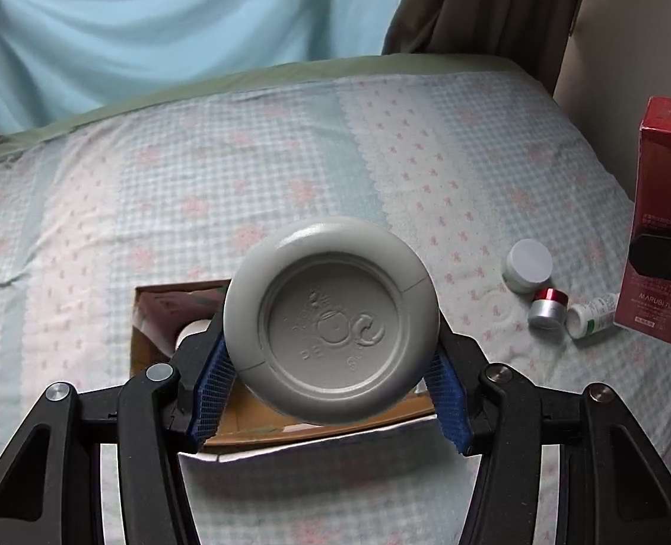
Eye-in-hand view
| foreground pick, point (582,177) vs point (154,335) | point (154,335) |
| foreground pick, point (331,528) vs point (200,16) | point (331,528) |
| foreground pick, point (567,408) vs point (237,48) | point (567,408) |
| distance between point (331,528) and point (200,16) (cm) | 102.1 |
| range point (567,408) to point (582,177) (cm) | 66.3 |
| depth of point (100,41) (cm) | 64.5 |
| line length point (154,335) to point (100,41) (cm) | 80.5 |
